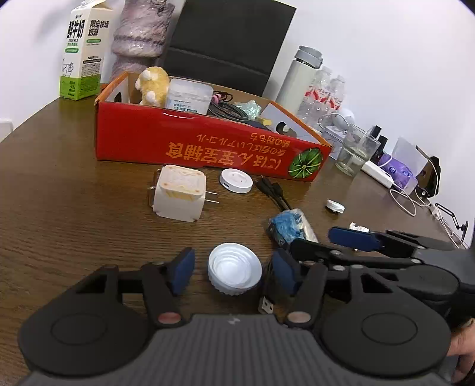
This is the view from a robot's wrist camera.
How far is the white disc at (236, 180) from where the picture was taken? The white disc at (236, 180) sits about 0.262 meters away.
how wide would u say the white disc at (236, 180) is That'd be about 0.040 meters.
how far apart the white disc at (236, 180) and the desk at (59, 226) They're about 0.196 meters apart.
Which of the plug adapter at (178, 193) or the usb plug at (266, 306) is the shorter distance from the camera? Going with the usb plug.
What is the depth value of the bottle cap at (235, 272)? Depth: 0.156 meters.
